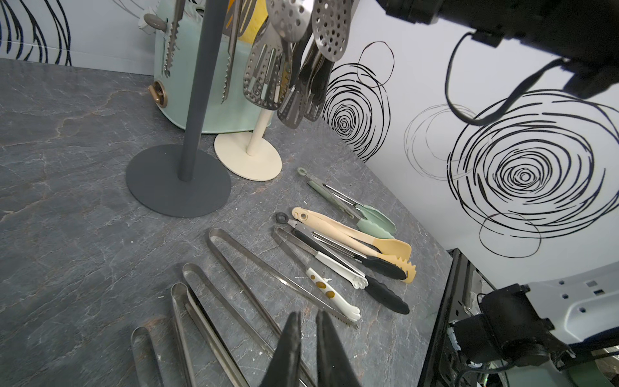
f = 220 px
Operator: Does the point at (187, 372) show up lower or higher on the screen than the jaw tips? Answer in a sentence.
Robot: The point at (187, 372) is lower in the photo.
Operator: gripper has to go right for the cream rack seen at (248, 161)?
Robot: Nope
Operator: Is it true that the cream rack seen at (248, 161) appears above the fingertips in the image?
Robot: Yep.
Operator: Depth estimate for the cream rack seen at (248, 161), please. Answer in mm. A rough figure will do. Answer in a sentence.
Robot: Along the camera's viewing axis, the cream rack seen at (248, 161) is 429 mm out.
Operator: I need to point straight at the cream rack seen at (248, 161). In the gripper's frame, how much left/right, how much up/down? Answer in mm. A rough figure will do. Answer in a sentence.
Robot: To center the cream rack seen at (248, 161) on the tool axis, the gripper moves 116 mm left and 48 mm down.
